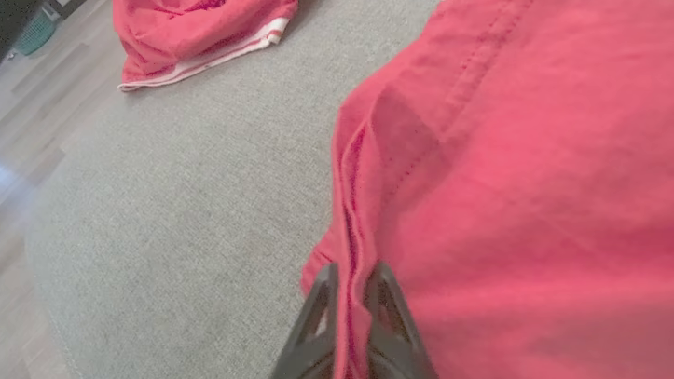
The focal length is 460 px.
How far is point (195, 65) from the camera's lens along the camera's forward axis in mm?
354

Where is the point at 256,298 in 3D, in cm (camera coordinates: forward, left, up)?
(20.1, 3.6, -4.9)

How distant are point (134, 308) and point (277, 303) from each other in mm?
102

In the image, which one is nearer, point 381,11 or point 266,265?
point 266,265

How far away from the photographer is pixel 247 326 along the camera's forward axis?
0.643 feet

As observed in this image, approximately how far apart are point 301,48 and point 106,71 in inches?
50.47

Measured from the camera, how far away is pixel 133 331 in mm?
240

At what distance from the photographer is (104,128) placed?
0.39 m

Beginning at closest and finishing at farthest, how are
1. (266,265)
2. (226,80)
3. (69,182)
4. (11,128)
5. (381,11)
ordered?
(266,265) < (381,11) < (226,80) < (69,182) < (11,128)

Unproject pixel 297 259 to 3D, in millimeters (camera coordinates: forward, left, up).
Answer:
(200, 17, -31)

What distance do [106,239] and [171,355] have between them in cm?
11.7

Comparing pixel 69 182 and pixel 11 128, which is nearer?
pixel 69 182

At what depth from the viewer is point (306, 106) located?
258 millimetres

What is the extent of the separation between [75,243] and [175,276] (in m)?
0.12

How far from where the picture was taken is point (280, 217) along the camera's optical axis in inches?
8.65

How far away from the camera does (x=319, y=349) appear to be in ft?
0.25

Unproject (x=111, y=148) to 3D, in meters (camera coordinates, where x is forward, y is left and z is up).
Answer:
(0.358, 0.172, 0.031)

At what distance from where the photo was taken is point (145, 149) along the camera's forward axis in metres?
0.33

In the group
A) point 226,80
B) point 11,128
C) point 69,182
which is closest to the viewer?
point 226,80

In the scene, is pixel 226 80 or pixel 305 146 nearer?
pixel 305 146

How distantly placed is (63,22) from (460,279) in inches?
86.24

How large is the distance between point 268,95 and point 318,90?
39 millimetres

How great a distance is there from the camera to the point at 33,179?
123.7 centimetres
